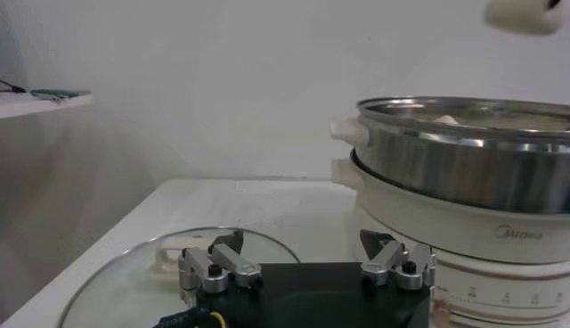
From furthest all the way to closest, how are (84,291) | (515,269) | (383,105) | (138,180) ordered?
1. (138,180)
2. (383,105)
3. (84,291)
4. (515,269)

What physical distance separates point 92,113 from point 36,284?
583 mm

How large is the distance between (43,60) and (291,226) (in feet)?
2.213

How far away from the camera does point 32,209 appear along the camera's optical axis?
2.561 feet

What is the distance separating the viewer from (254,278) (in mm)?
155

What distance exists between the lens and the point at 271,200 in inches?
24.22

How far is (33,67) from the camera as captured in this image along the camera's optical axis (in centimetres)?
66.3

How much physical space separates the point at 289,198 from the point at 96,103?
0.505 metres

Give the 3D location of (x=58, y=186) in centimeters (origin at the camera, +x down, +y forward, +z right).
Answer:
(5.2, 75.7, -60.0)

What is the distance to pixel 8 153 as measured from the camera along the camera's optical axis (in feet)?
2.395

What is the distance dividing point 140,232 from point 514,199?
517 mm

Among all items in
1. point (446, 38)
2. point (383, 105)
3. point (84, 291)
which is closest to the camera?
point (84, 291)

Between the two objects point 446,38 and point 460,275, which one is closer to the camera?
point 460,275

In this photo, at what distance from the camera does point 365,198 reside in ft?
1.213

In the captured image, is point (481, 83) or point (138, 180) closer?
point (481, 83)

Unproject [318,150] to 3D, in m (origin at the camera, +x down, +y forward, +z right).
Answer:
(-0.040, 0.700, 0.073)

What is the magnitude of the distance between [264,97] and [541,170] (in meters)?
0.524

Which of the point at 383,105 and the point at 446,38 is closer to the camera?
the point at 383,105

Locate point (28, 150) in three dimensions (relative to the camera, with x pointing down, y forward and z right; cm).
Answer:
(-4.2, 72.6, -64.9)

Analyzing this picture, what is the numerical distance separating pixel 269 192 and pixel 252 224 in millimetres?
134

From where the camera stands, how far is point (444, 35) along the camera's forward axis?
605mm

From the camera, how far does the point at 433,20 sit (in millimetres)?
598

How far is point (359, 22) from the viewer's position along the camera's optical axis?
0.605m
